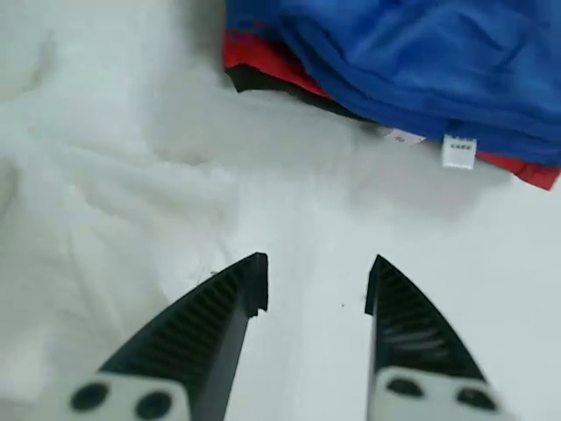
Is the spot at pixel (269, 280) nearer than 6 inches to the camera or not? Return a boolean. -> false
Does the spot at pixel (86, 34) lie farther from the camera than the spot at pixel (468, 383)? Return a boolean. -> true
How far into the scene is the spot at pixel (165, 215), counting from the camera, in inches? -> 7.3
